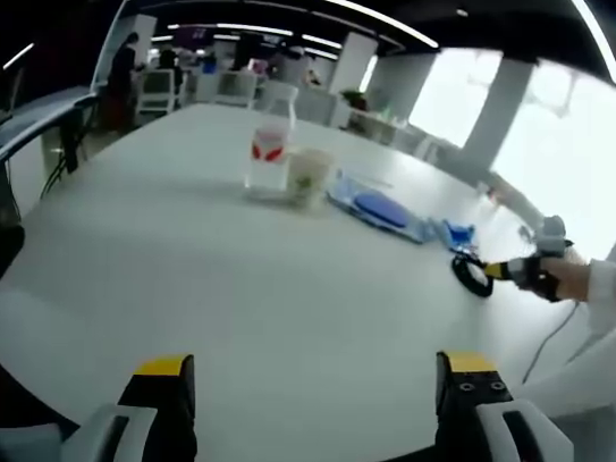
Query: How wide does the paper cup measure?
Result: about 0.058 m
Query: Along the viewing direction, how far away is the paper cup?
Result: about 0.327 m
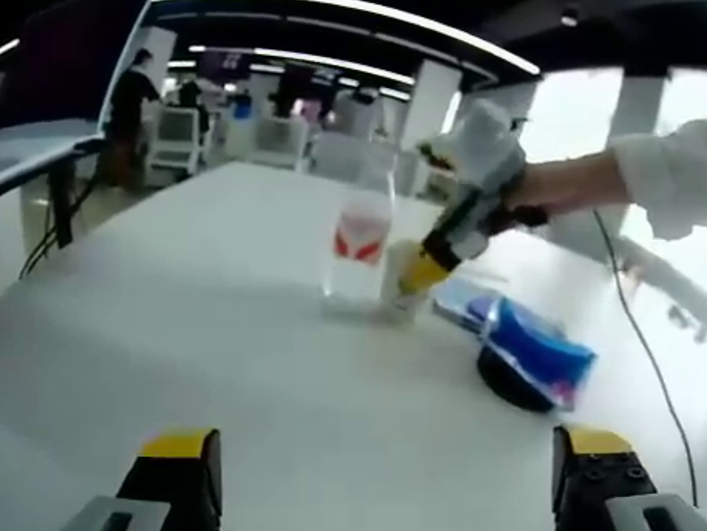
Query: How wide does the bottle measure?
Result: about 0.051 m
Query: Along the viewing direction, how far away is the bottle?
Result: about 0.343 m
